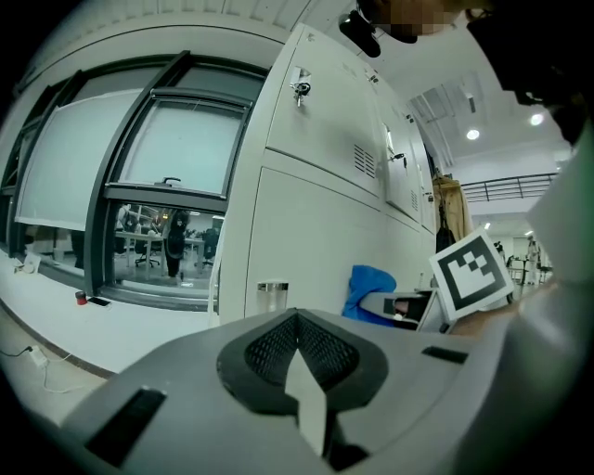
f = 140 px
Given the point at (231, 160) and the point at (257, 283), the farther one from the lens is the point at (231, 160).
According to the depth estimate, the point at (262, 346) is 6.4 cm from the camera.
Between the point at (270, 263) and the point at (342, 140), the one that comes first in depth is the point at (270, 263).
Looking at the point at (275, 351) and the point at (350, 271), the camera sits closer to the point at (275, 351).
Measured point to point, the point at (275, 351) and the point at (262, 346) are 1.5 cm apart.
